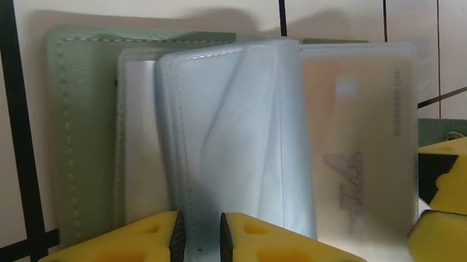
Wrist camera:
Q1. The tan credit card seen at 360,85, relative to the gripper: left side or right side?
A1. right

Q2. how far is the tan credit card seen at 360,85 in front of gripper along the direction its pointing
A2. ~47 mm

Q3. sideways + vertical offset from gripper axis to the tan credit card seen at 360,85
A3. right 60 mm, up 24 mm

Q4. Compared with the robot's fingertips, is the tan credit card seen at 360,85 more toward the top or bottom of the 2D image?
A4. top

